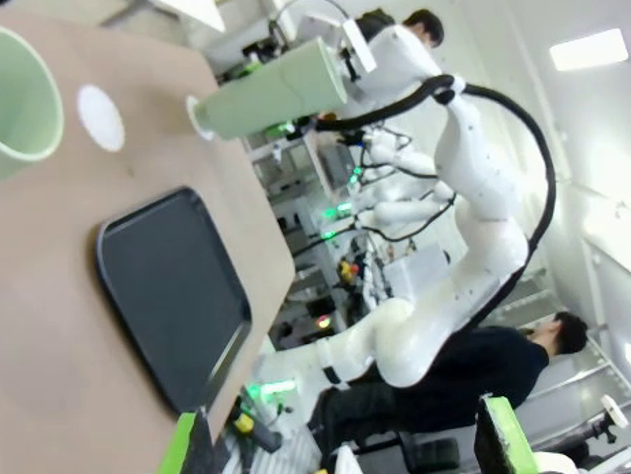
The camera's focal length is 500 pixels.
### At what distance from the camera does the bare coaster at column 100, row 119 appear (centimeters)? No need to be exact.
63 centimeters

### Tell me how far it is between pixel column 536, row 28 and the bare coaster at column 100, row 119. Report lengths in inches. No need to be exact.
159 inches

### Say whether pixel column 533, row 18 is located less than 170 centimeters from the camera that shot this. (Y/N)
N

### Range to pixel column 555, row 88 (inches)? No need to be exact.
148 inches

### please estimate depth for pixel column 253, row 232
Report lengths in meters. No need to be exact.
1.06 meters

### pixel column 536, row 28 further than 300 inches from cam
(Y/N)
N

